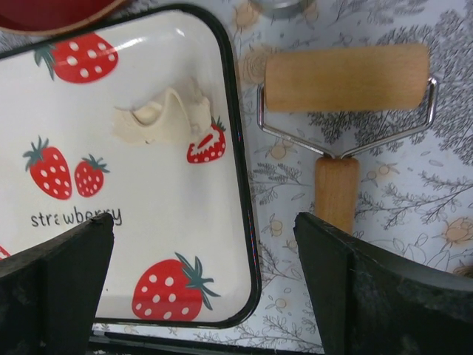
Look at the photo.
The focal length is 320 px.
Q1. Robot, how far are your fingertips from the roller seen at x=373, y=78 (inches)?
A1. About 5.3 in.

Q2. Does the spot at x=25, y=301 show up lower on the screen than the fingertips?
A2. Yes.

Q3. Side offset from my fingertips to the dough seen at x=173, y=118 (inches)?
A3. Left by 1.0 in.

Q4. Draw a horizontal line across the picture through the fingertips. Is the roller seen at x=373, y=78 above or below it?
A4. Above.

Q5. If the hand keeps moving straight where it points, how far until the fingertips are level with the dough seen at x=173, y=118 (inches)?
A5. About 4.5 in.

